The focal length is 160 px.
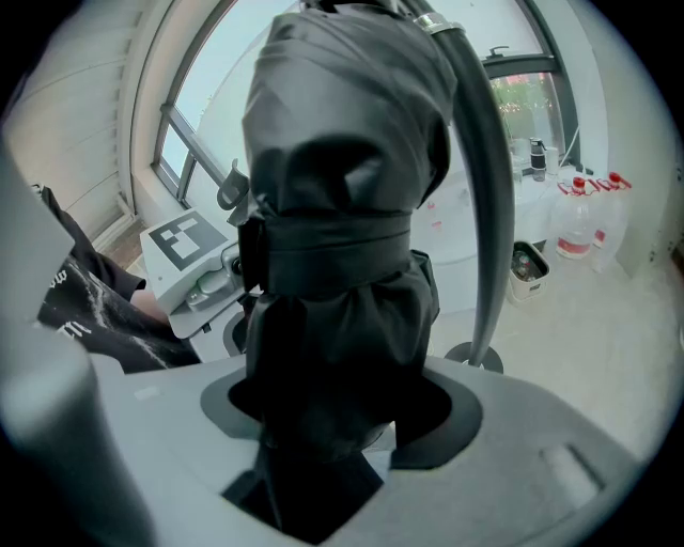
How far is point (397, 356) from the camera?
67 mm

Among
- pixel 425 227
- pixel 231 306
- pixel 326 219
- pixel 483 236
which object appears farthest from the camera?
pixel 425 227

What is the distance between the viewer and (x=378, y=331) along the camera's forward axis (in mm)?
65

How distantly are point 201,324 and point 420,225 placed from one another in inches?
24.06

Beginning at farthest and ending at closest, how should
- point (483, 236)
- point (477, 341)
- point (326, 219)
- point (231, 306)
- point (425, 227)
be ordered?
point (425, 227)
point (477, 341)
point (483, 236)
point (231, 306)
point (326, 219)

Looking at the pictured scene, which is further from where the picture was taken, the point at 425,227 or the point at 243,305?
the point at 425,227

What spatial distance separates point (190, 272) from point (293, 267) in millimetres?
101

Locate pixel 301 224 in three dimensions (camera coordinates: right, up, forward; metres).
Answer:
(-0.015, 0.018, 0.062)

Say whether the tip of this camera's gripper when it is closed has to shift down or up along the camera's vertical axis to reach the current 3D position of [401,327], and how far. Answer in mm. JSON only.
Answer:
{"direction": "up", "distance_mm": 27}

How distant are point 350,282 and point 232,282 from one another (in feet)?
0.366

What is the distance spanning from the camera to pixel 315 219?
0.201ft

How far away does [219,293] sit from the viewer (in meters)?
0.114

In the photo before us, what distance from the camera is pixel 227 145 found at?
0.961 metres

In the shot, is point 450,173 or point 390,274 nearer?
point 390,274

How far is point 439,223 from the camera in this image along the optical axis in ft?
1.631

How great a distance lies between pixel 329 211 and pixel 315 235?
0.011 metres

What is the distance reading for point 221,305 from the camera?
4.59 inches

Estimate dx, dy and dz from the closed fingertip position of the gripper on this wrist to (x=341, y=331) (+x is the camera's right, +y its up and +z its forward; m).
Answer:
(0.007, 0.028, -0.043)

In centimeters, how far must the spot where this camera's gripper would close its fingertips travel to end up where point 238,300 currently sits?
9.0

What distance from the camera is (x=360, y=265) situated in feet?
0.219

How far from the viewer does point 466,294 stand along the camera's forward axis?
651 mm

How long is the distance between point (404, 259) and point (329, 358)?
58mm

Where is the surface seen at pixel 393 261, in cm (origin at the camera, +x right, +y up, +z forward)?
(2.5, 0.4, 7.3)

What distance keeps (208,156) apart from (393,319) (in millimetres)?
1909

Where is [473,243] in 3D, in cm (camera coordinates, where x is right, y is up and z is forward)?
(48.2, 10.0, 48.3)

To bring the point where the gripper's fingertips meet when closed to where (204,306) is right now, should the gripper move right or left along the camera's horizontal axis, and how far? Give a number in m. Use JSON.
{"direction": "left", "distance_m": 0.103}
